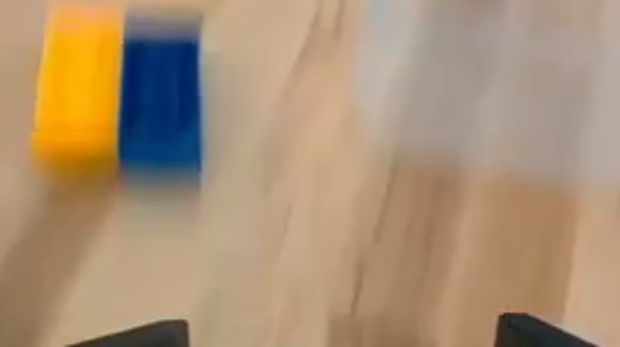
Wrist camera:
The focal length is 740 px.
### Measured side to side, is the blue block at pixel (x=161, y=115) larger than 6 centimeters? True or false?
false

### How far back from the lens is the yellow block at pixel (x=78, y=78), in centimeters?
about 29.6 centimeters

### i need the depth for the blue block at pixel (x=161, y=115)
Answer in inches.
about 11.4 inches

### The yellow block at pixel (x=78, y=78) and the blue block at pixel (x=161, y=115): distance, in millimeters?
about 38 millimeters

